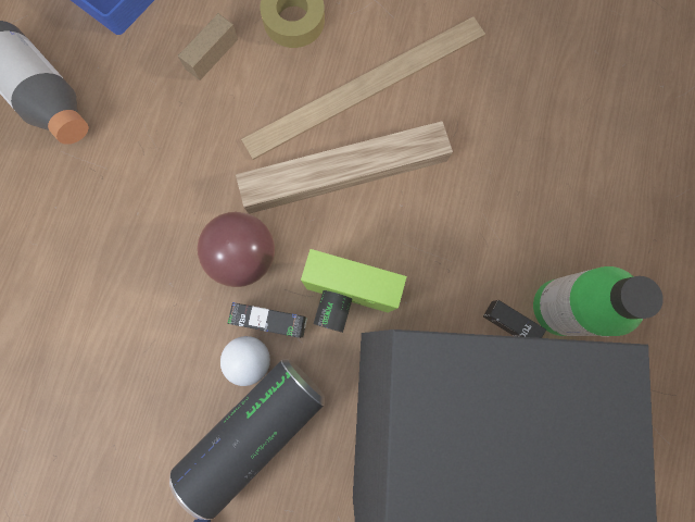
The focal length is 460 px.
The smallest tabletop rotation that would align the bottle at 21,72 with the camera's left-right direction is 47 deg.
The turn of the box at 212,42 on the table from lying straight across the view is 52 deg.
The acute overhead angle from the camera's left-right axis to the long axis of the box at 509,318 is 32 deg.
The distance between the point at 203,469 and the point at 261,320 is 4.9 inches.
